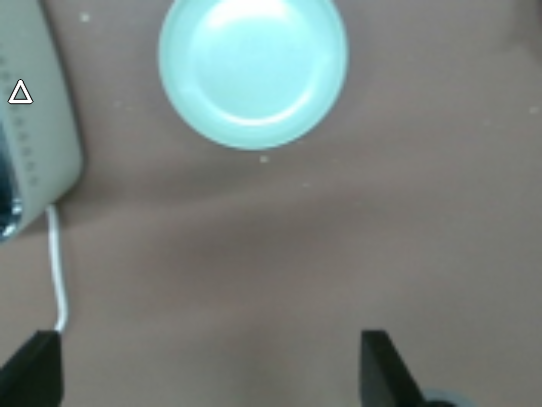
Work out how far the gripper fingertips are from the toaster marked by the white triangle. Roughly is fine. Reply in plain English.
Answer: Distance from the claw tips to the toaster marked by the white triangle is estimated at 356mm.
